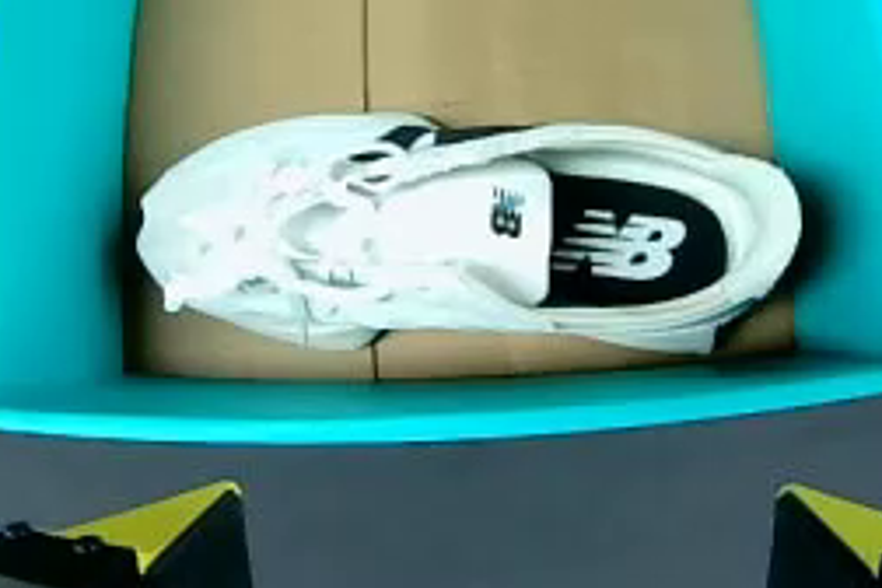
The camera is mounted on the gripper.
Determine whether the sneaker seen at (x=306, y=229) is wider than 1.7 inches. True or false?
true

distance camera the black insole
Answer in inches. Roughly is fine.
12 inches

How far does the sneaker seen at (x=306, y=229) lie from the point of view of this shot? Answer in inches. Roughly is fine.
11 inches

